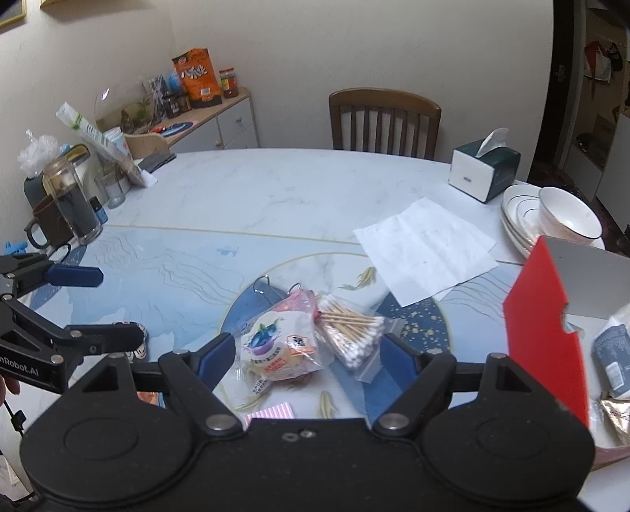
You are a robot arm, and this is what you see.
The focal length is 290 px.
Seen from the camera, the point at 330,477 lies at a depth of 4.2 centimeters.
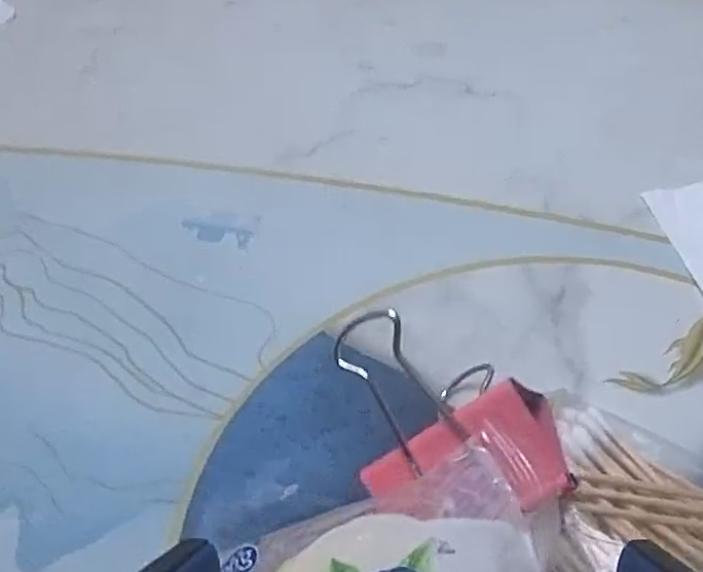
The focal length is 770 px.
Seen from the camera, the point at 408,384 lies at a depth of 25.4 centimeters.
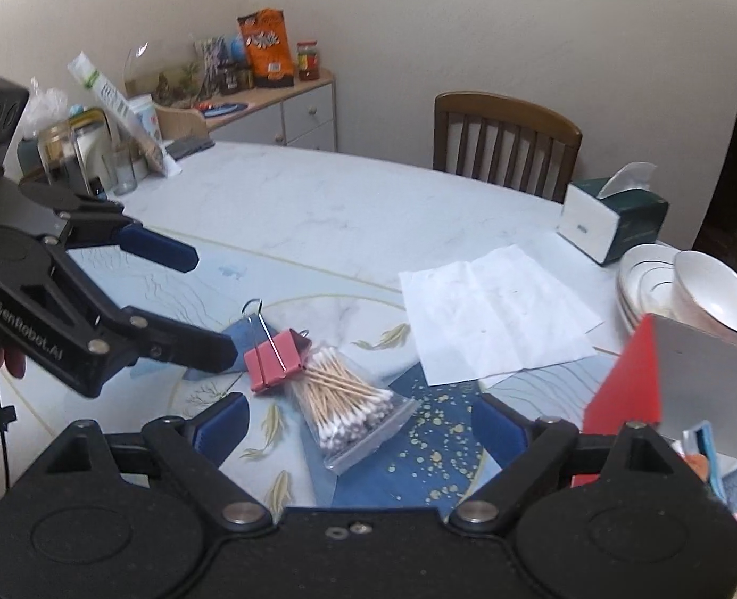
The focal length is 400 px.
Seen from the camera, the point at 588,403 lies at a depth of 28.6 centimeters.
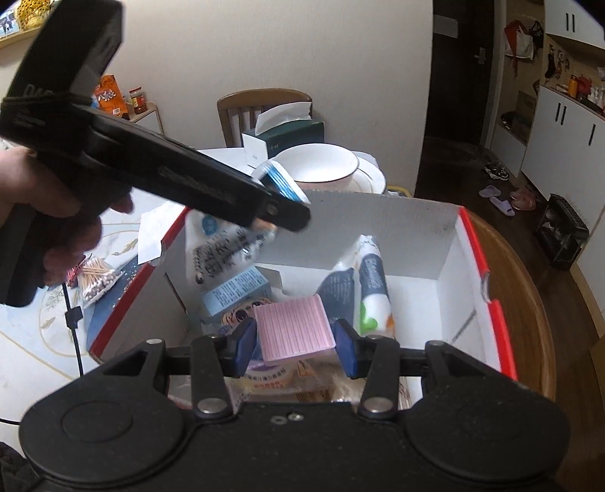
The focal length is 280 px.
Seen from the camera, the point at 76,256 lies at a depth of 12.2 centimeters.
